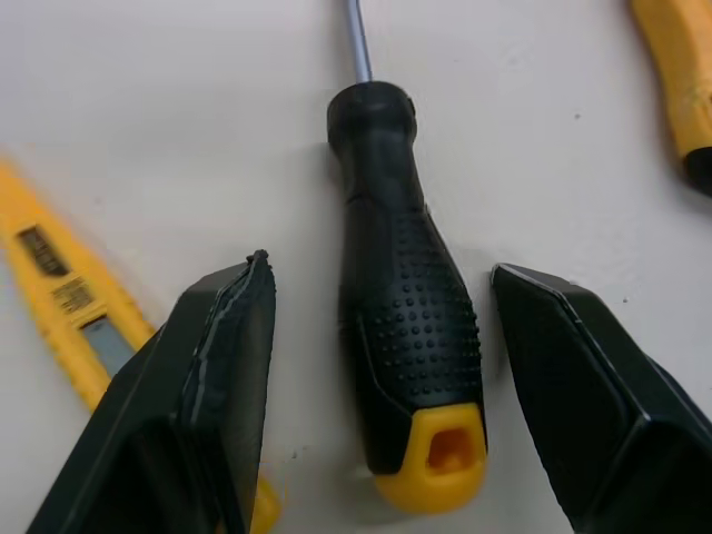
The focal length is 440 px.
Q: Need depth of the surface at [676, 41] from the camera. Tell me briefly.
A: Somewhere near 11.7 cm.
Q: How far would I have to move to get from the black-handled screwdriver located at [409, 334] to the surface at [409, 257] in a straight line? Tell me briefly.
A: Roughly 1.5 cm in a straight line.
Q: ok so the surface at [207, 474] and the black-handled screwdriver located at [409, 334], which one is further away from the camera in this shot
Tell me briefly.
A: That would be the black-handled screwdriver located at [409, 334].
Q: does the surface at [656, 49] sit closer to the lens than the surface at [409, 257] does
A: No
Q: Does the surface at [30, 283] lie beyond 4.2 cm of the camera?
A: Yes
